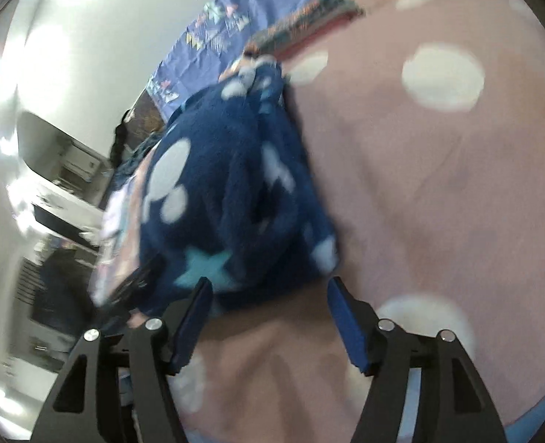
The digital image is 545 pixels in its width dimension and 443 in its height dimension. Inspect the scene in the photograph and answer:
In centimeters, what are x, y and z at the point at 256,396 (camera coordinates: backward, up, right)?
(-12.7, -12.6, -1.1)

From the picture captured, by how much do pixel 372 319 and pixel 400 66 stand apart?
18.7 centimetres

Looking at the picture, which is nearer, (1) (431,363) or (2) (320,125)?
(1) (431,363)

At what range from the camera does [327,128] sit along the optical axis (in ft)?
0.560

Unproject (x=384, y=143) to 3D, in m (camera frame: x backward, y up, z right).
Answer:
(-0.131, 0.052, 0.075)

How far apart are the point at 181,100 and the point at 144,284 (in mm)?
1220

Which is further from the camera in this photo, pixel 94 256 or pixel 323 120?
pixel 94 256

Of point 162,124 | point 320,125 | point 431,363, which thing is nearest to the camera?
point 431,363

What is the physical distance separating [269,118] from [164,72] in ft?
4.204

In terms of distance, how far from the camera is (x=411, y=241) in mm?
101

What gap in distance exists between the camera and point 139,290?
0.527ft

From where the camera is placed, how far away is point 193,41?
2.786ft

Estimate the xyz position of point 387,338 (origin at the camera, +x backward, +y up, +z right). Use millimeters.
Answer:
(-64, -41, 41)

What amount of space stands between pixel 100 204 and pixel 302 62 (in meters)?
3.434

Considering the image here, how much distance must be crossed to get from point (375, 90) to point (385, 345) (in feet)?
0.581

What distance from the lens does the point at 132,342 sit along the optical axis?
0.059 meters

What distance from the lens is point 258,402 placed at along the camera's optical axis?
0.123m

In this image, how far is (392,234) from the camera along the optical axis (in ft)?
0.362

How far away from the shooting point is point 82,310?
142mm

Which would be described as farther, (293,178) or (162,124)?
(162,124)

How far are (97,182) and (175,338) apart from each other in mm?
4331

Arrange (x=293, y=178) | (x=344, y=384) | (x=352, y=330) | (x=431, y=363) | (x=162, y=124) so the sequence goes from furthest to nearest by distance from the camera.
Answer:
(x=162, y=124) > (x=293, y=178) > (x=344, y=384) > (x=352, y=330) > (x=431, y=363)

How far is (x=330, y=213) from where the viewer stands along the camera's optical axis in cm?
14.2
